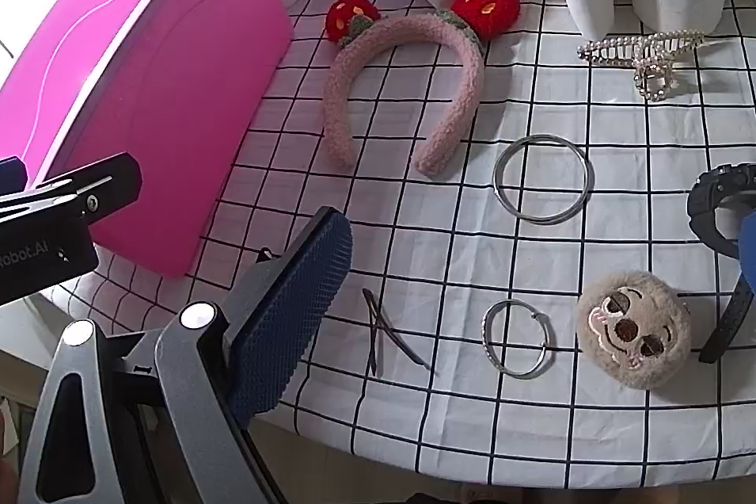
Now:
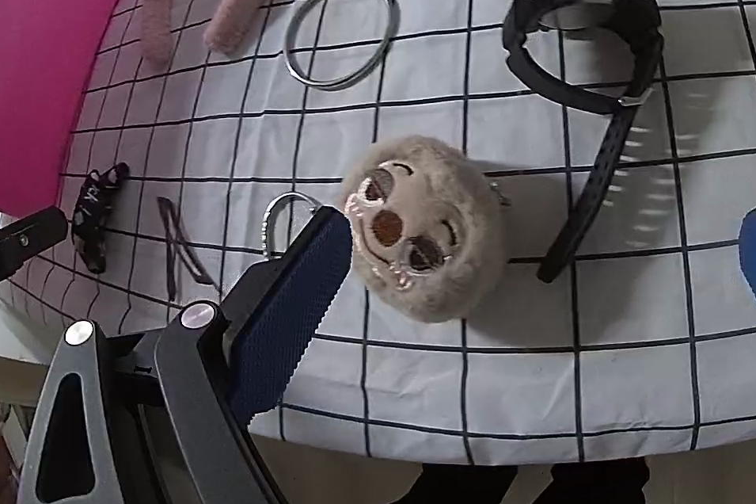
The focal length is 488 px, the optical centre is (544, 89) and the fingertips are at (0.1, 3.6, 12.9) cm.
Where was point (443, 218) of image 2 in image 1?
[664, 325]
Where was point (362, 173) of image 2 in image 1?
[604, 294]
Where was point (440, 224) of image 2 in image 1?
[662, 328]
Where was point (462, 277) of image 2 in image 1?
[674, 360]
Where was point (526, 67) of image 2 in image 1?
[707, 231]
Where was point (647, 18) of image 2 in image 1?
out of view
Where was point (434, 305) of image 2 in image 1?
[654, 377]
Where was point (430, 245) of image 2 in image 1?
[655, 341]
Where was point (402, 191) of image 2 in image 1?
[637, 307]
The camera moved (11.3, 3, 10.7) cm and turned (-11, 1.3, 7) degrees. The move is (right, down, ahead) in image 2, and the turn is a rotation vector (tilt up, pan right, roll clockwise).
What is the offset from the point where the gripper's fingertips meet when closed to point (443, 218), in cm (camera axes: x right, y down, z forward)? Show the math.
Same point in image 1: (664, 325)
Lens distortion: too large to triangulate
Depth by eye ≈ 16.9 cm
Right of the camera ≈ -3.6 cm
Down from the camera ≈ 4.6 cm
Offset = (right, down, depth) - fingertips = (-3.6, 4.6, 16.9) - (0.1, 3.6, 12.9) = (-3.7, 1.0, 4.0) cm
Would the fingertips close on that exact spot? no
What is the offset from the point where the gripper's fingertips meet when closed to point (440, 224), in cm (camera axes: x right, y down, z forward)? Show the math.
Same point in image 1: (662, 328)
Lens distortion: too large to triangulate
Depth by eye ≈ 16.8 cm
Right of the camera ≈ -3.8 cm
Down from the camera ≈ 4.8 cm
Offset = (right, down, depth) - fingertips = (-3.8, 4.8, 16.8) - (0.1, 3.6, 12.9) = (-3.9, 1.2, 3.9) cm
Would the fingertips close on that exact spot? no
